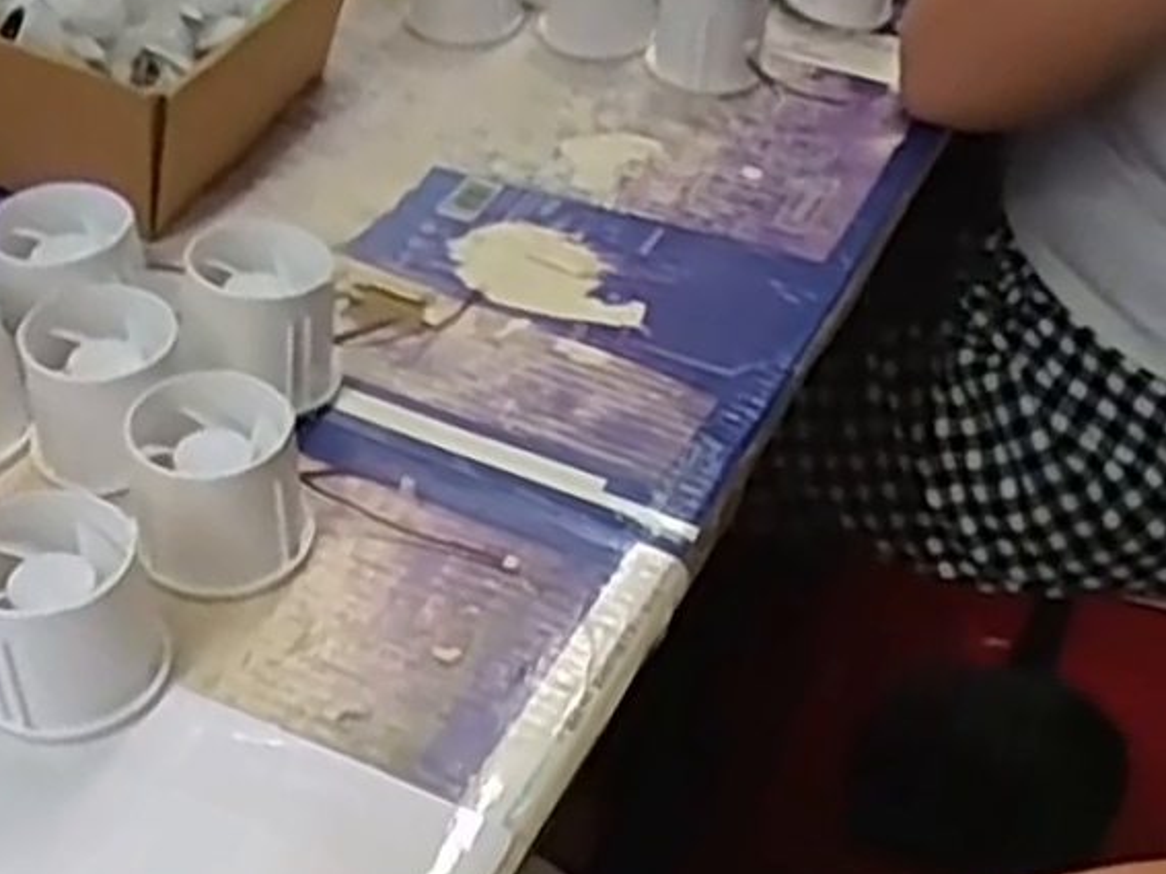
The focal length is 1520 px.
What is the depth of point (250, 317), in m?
0.516
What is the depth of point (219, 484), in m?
0.458
